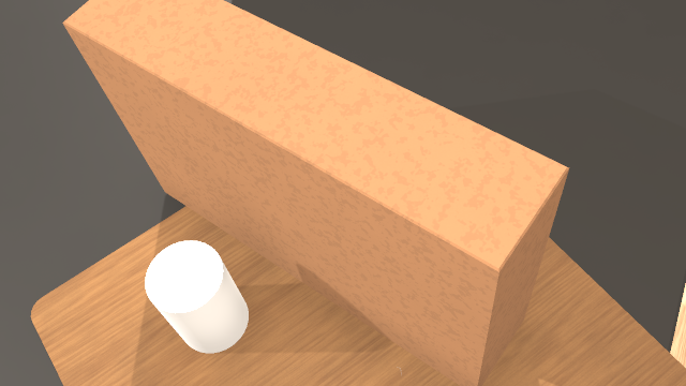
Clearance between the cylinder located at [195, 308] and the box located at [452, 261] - 2.8 centimetres
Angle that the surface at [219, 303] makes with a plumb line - 0 deg
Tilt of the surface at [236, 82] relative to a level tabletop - 0 deg
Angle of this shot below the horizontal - 58 deg
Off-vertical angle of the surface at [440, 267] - 0 deg
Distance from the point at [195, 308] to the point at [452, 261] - 15.6 centimetres
